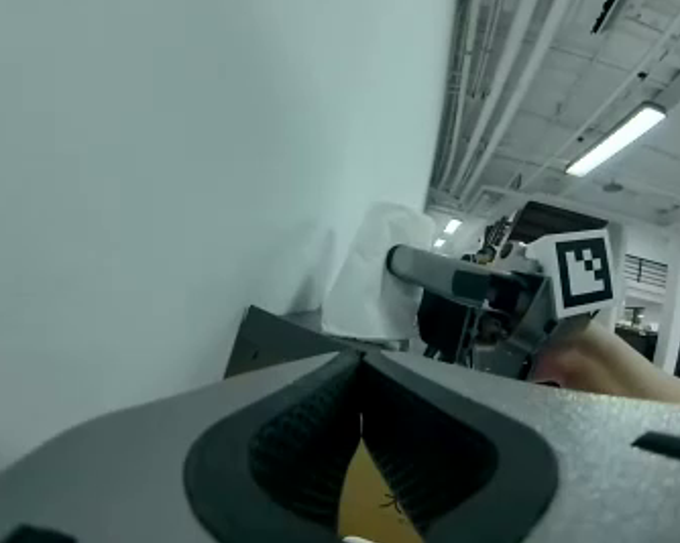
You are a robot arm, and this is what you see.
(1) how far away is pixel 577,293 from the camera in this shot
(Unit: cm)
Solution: approx. 20.4 cm
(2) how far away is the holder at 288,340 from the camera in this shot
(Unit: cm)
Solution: approx. 17.3 cm
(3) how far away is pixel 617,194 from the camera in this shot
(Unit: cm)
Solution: approx. 263.6 cm
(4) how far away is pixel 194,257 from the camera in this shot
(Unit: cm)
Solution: approx. 12.6 cm
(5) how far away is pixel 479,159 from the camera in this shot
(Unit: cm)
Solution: approx. 269.8 cm
